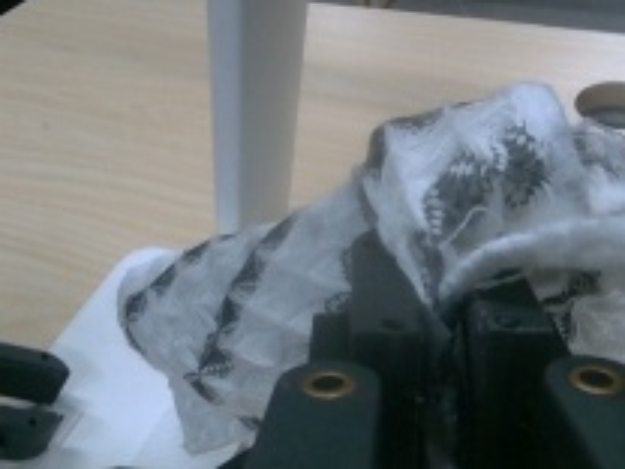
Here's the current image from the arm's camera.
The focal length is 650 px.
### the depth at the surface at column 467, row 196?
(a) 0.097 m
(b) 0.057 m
(a) 0.097 m

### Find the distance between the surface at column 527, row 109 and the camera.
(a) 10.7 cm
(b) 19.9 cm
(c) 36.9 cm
(a) 10.7 cm

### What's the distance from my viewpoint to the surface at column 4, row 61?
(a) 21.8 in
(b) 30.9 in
(a) 21.8 in

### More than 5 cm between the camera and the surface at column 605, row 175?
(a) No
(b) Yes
(b) Yes

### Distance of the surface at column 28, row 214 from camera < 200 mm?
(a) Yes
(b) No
(b) No

